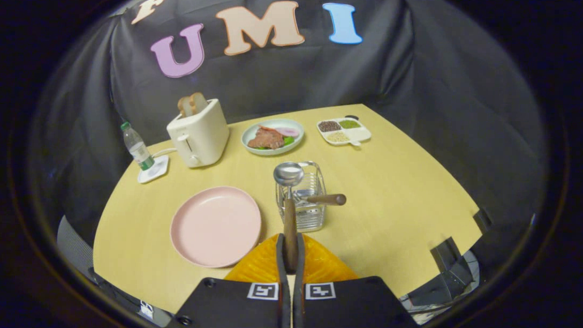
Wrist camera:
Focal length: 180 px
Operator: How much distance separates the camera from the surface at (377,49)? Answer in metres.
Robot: 0.587 m
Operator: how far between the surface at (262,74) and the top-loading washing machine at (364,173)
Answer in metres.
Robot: This photo doesn't show any top-loading washing machine.
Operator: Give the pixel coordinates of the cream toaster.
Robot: (199,133)
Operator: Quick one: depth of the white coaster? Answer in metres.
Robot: 0.498 m
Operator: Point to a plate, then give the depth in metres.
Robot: (216,225), 0.323 m
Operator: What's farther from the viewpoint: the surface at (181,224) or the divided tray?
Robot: the divided tray
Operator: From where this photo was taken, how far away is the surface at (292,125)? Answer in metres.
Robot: 0.609 m
